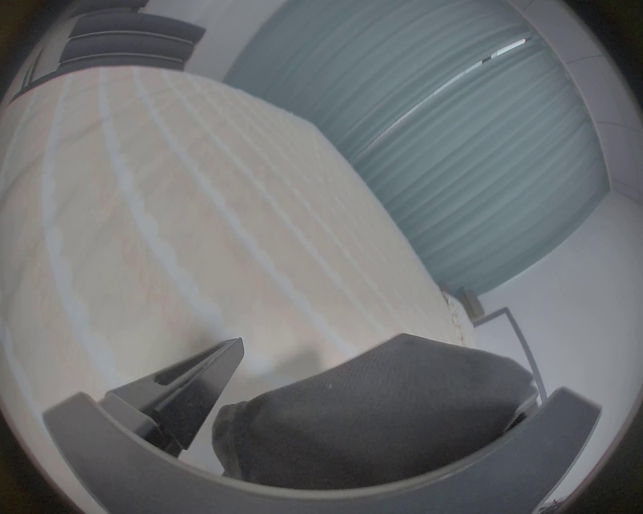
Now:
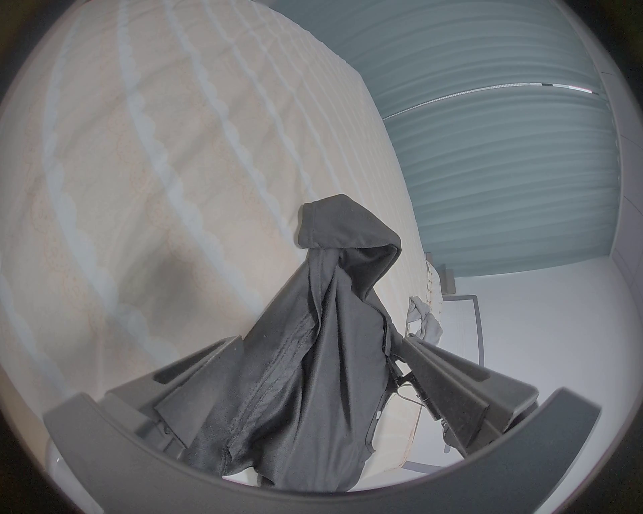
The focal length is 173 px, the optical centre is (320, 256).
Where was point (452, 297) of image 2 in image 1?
[483, 319]
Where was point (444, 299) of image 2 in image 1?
[475, 326]
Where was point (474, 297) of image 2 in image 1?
[506, 309]
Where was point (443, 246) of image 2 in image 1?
[454, 269]
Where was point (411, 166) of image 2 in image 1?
[393, 200]
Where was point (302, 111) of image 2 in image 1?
[190, 171]
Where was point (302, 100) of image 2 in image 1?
[196, 156]
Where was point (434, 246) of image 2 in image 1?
[445, 272]
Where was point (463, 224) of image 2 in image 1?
[466, 238]
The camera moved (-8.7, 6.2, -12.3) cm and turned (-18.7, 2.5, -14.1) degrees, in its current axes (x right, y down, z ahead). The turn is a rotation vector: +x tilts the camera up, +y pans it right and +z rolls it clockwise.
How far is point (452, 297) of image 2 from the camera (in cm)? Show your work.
Match in image 1: (483, 319)
Lens distortion: too large to triangulate
Depth by eye: about 141.3 cm
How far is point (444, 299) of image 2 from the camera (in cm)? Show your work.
Match in image 1: (475, 326)
Lens distortion: too large to triangulate
Depth by eye: about 144.3 cm
